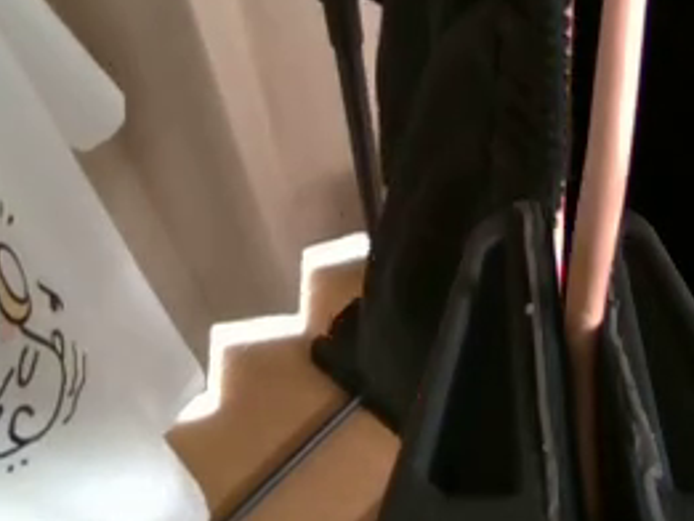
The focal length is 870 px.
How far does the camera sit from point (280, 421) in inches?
50.87

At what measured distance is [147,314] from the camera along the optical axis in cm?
85.8

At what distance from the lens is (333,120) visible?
1207 millimetres

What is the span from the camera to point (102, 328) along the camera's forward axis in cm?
76.2

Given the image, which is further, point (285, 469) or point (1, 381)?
point (285, 469)

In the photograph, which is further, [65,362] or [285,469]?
[285,469]

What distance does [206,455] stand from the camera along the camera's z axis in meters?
1.27

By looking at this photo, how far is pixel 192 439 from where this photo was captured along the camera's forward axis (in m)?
1.29

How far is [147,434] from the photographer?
811 mm

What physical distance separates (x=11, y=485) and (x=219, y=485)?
2.102ft

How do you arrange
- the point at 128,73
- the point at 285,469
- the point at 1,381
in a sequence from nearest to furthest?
1. the point at 1,381
2. the point at 128,73
3. the point at 285,469

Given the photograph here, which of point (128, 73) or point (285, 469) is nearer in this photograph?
point (128, 73)

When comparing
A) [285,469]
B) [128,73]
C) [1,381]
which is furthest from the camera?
[285,469]

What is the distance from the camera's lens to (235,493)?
122.7cm

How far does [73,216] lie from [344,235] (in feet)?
2.35

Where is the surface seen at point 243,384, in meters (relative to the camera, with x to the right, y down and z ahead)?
(-0.144, 0.183, 1.341)

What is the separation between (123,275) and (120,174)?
235 mm

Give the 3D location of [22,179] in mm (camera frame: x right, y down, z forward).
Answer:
(-227, -58, 676)

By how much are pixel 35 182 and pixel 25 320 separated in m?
0.11

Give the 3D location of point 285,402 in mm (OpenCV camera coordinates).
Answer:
(-81, 208, 1310)

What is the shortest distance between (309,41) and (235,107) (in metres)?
0.13

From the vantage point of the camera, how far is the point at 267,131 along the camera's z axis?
1158mm

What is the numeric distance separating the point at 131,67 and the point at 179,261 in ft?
1.07
